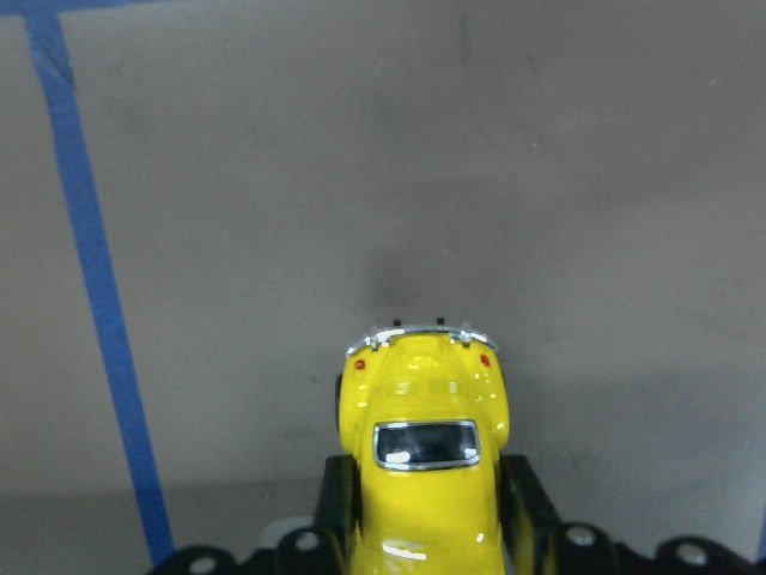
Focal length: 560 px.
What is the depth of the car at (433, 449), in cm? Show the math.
True size ≈ 4.2 cm
Opposite edges: (344, 449), (500, 449)
Apparent size = 500 - 344 = 156 px
Distance from the camera = focal length · true size / apparent size = 560 · 4.2 / 156 = 15.1 cm
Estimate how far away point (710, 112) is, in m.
0.169
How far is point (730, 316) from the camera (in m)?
0.190
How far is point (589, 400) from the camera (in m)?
0.199
